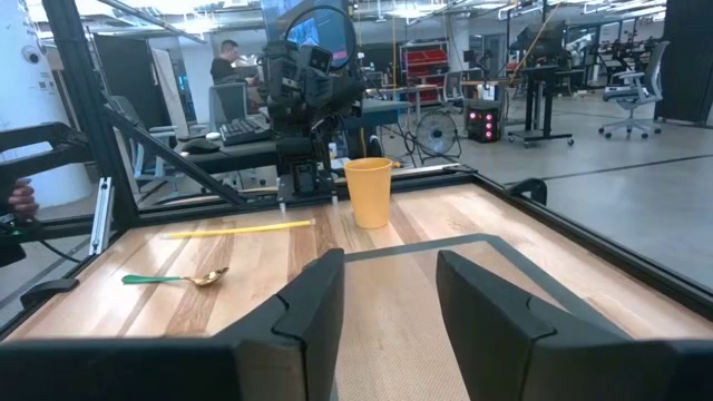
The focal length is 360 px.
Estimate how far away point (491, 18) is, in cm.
489.3
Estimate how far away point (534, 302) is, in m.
0.071
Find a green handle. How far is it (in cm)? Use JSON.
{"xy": [147, 280], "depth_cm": 49.9}
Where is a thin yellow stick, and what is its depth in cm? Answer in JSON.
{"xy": [240, 227], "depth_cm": 65.7}
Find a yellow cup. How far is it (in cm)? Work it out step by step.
Pixel: (368, 193)
Edge pixels: (368, 158), (368, 227)
Span in pixels = 227 - 158 = 69 px
Actual span ≈ 11.7 cm
Depth = focal length × actual span / span in pixels = 360 × 11.7 / 69 = 61.0 cm
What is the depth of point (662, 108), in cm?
477.9
